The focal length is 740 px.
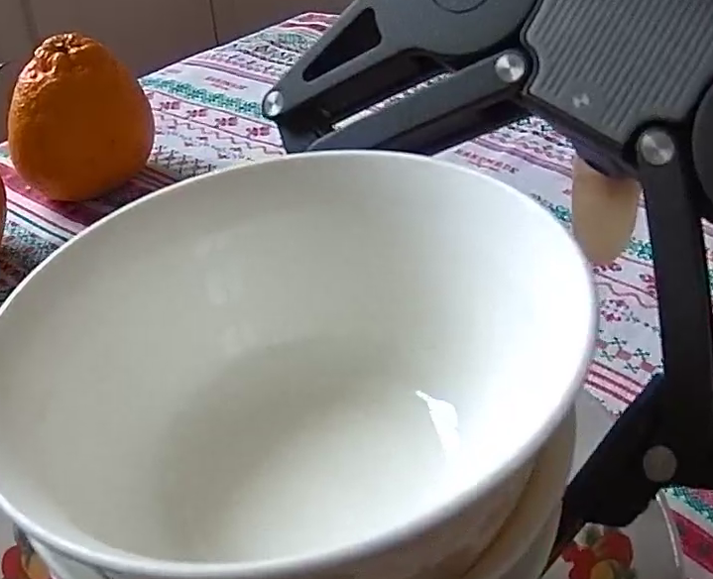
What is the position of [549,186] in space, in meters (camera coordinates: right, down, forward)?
(0.106, -0.059, 0.397)

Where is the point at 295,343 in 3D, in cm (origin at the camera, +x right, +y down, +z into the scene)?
(-1.4, 1.2, 16.4)

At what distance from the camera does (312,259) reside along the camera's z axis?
0.541 feet

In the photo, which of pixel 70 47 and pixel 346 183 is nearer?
pixel 346 183

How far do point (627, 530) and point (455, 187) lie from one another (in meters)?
0.11

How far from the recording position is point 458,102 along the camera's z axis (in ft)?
0.55

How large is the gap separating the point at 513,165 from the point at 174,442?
0.32m

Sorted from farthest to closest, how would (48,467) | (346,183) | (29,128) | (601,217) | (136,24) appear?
(136,24) → (29,128) → (601,217) → (346,183) → (48,467)

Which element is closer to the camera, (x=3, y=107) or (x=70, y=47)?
(x=70, y=47)

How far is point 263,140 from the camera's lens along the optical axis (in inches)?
17.54

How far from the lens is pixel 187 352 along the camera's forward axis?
15.5 centimetres

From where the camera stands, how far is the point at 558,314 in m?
0.12

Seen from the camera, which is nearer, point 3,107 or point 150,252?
point 150,252

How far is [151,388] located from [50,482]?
0.04 metres

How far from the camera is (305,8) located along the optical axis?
1.19 m

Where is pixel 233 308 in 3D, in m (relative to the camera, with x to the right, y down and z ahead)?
(-0.027, 0.004, 0.162)

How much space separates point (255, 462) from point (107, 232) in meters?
0.06

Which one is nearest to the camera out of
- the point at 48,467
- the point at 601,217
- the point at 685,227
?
the point at 48,467

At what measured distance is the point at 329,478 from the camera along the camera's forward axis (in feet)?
0.47

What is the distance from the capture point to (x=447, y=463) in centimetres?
14.0

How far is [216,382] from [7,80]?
1029mm

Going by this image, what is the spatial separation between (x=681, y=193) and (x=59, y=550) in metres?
0.13

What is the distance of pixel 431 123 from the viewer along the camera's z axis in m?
0.17
